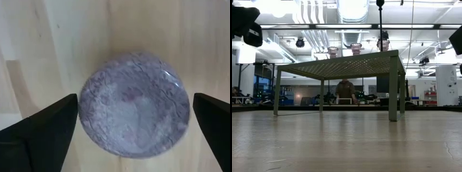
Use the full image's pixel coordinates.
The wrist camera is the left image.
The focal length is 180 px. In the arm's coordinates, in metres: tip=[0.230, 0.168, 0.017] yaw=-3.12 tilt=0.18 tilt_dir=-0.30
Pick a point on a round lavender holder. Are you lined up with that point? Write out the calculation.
Round lavender holder: at (135, 108)
Where the gripper would land: (141, 103)
Error right in the picture ≈ -0.002 m
Error up in the picture ≈ 0.004 m
Picture right, in the arm's axes = (cos(yaw), sin(yaw)) = (cos(-3.12), sin(-3.12)) = (-1.000, -0.022)
Picture up, in the arm's axes = (-sin(yaw), cos(yaw)) = (0.022, -1.000)
Move = error right × picture right + error up × picture up = -0.002 × (-1.000, -0.022) + 0.004 × (0.022, -1.000) = (0.002, -0.004) m
Target = tip + move = (0.230, 0.168) + (0.002, -0.004) = (0.232, 0.164) m
Distance to move = √(0.002² + (-0.004)²) = 0.004 m
Lined up (within 0.02 m)? 0.004 < 0.02, so yes
